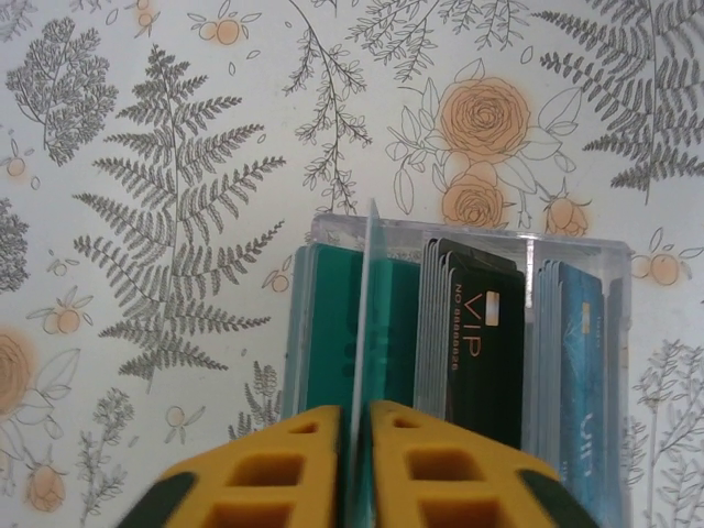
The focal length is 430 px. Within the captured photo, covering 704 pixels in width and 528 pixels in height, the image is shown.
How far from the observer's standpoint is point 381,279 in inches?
5.32

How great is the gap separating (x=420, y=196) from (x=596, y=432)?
0.111 meters

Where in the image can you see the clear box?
[468,230]

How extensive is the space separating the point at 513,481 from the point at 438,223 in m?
0.137

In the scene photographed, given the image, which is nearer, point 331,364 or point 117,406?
point 331,364

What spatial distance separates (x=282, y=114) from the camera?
20.1 cm

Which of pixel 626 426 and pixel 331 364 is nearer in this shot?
pixel 331 364

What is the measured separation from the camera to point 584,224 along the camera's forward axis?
18.4cm

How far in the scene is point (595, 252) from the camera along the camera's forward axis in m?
0.163

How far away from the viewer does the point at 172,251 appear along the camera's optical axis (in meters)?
0.197

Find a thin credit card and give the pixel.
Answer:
(363, 319)

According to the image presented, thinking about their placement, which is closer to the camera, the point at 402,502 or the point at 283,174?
the point at 402,502

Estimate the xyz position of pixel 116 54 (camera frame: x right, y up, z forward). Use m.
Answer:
(-0.114, 0.104, 0.212)

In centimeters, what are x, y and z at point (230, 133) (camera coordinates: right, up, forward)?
(-5.5, 6.1, 20.2)

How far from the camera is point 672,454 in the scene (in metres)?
0.171

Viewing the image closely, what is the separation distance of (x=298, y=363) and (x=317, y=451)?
45 mm

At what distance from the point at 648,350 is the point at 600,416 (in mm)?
52

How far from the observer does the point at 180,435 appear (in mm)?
187

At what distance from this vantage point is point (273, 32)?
20.7cm
